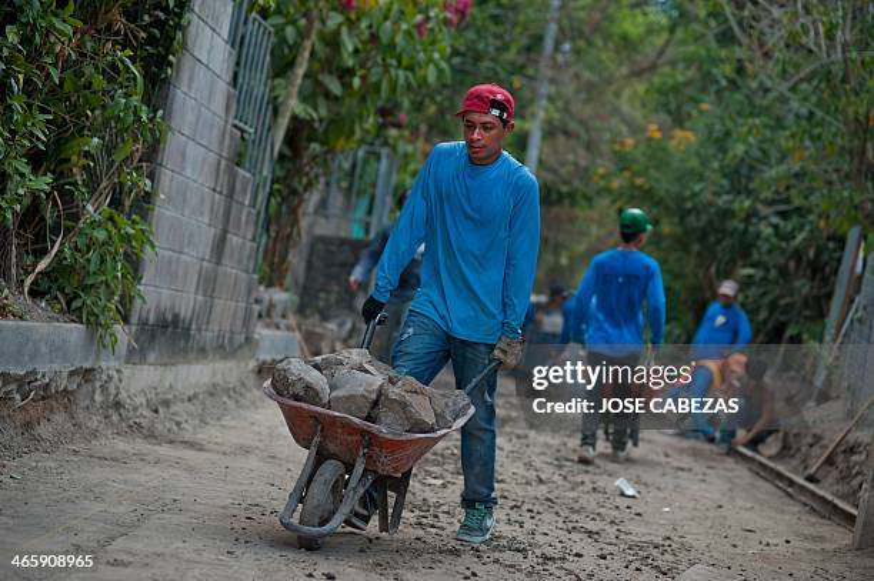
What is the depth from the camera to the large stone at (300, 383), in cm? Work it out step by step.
Edges: (271, 374), (330, 389)
Actual size across the line of sight ≈ 24.3 cm
Apparent size = √((330 − 271)² + (389 − 374)²) = 61 px
Focal length ≈ 1310 px
Depth = focal length × actual size ÷ apparent size = 1310 × 24.3 ÷ 61 = 521.9 cm
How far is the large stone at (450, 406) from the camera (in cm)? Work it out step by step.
Edges: (431, 405), (471, 405)
Actual size across the line of sight ≈ 17.0 cm
Apparent size = 471 − 431 = 40 px
Depth = focal length × actual size ÷ apparent size = 1310 × 17.0 ÷ 40 = 556.8 cm
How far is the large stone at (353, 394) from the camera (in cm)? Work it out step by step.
Edges: (330, 383), (378, 398)
Actual size across the line of sight ≈ 20.0 cm
Apparent size = √((378 − 330)² + (398 − 383)²) = 50 px
Depth = focal length × actual size ÷ apparent size = 1310 × 20.0 ÷ 50 = 524.0 cm
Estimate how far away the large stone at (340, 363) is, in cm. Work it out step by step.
Edges: (311, 365), (368, 352)
Actual size across the line of sight ≈ 24.8 cm
Apparent size = √((368 − 311)² + (365 − 352)²) = 58 px
Depth = focal length × actual size ÷ apparent size = 1310 × 24.8 ÷ 58 = 560.1 cm
